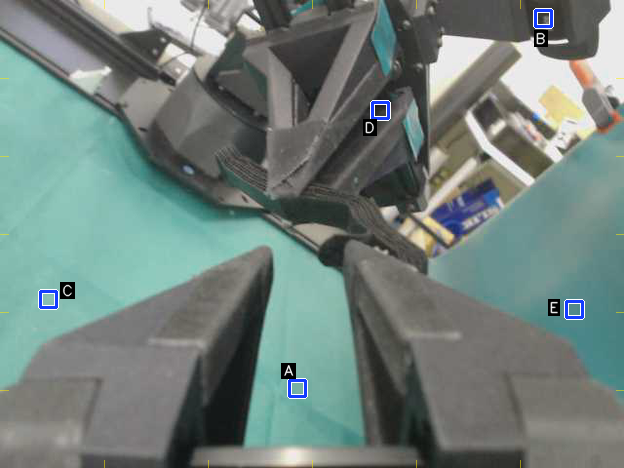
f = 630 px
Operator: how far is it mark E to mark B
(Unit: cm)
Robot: 47.3 centimetres
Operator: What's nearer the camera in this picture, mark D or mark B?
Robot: mark D
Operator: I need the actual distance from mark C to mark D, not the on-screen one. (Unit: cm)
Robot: 32.7 centimetres
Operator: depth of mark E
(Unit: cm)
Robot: 66.4 centimetres
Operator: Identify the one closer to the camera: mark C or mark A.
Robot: mark C
